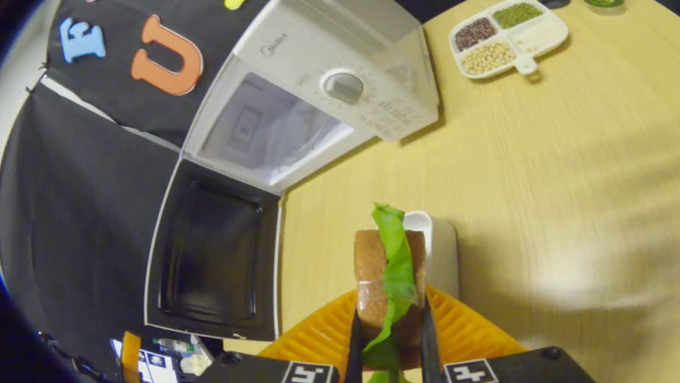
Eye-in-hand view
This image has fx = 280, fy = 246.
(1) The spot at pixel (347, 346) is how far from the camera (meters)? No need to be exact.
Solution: About 0.09 m
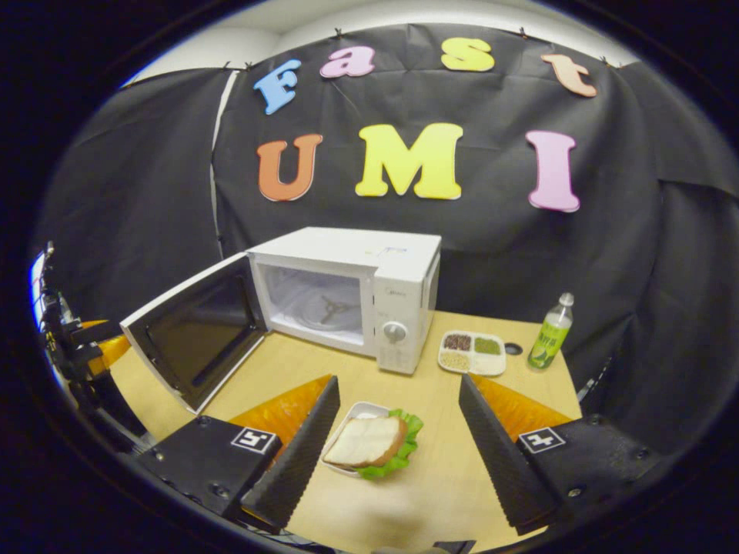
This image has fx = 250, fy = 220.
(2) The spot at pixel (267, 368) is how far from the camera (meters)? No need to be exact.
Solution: About 0.50 m
